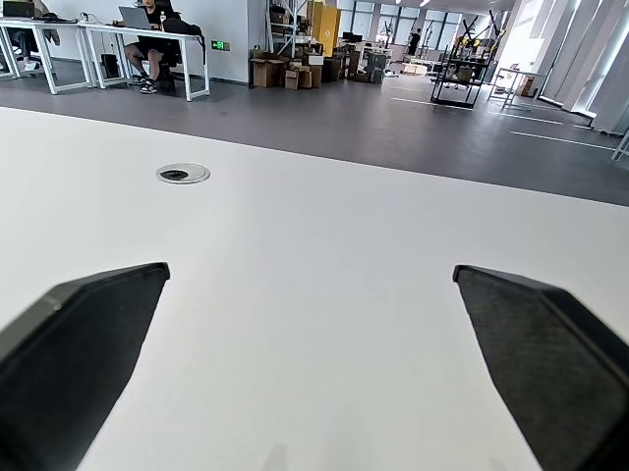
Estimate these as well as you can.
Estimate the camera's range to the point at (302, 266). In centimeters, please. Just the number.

23.7

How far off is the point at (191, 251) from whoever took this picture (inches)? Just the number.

9.4

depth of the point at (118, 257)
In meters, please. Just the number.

0.226

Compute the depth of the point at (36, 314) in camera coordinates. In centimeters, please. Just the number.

5.6

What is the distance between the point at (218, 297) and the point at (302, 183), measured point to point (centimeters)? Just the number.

21.2

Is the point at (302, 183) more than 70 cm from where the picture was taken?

no

